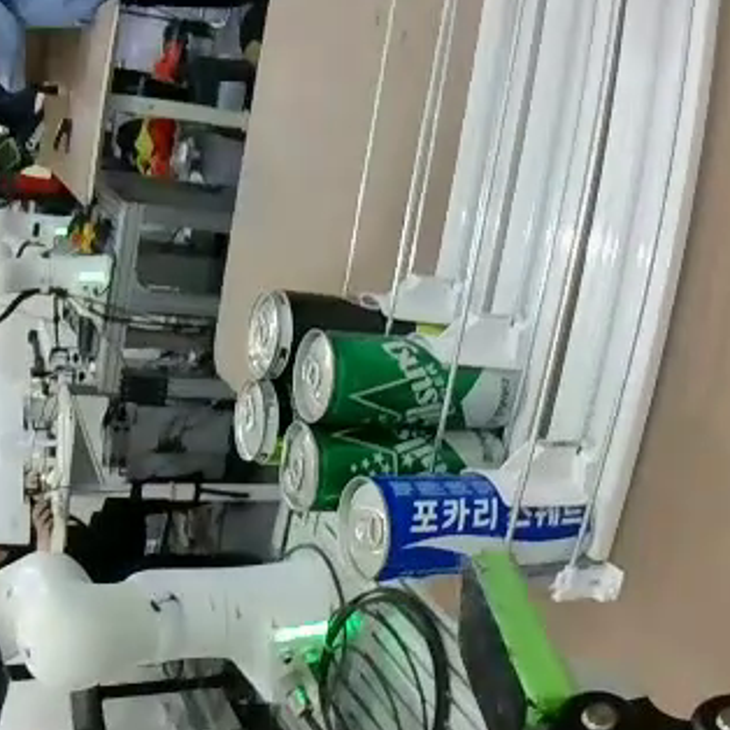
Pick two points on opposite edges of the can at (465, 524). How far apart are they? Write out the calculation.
Physical size ≈ 13.4 cm
Opposite edges: (337, 530), (584, 519)
Apparent size = √((584 − 337)² + (530 − 519)²) = 247 px
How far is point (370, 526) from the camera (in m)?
0.408
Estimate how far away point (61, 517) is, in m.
2.800
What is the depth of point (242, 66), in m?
3.116
